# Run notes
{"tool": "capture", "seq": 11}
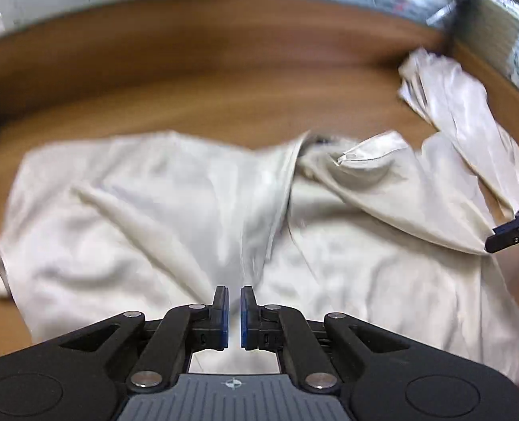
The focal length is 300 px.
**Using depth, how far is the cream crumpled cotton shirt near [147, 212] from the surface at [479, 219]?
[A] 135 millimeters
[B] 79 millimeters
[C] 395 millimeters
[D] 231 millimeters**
C

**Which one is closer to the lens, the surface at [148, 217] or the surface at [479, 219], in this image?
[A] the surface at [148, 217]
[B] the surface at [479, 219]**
A

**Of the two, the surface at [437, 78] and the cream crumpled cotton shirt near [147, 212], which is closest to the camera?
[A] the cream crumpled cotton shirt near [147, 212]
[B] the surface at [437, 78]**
A

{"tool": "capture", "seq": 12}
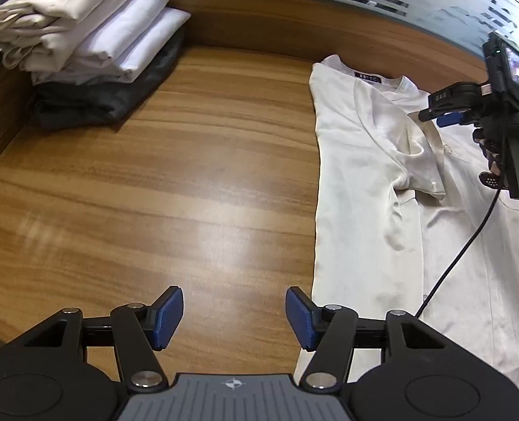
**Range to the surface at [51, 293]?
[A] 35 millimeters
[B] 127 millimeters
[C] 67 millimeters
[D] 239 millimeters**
D

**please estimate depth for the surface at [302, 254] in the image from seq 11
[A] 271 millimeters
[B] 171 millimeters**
A

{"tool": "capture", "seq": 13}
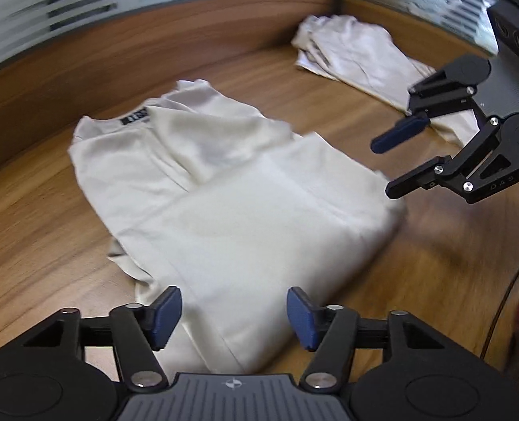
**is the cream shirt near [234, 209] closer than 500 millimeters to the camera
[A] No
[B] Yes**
B

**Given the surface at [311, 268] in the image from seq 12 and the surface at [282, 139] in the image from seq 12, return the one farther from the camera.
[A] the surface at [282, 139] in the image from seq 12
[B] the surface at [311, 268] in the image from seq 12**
A

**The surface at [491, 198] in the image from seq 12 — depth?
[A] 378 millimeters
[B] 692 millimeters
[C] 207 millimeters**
A

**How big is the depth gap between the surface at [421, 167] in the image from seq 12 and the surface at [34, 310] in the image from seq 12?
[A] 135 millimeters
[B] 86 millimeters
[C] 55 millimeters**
A

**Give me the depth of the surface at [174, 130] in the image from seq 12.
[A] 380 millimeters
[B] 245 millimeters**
A

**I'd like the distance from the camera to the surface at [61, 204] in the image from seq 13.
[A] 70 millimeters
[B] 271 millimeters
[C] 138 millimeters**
B

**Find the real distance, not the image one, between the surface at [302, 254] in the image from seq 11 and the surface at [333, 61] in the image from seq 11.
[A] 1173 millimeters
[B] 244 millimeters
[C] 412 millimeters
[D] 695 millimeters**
C

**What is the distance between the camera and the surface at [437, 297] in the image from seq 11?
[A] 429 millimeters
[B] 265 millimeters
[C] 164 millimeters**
B

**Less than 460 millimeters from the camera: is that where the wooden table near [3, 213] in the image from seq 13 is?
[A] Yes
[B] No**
A

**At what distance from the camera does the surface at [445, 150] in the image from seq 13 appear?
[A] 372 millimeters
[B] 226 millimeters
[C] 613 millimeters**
A

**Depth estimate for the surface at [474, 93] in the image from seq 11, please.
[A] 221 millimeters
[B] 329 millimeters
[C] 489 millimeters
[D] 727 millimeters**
C

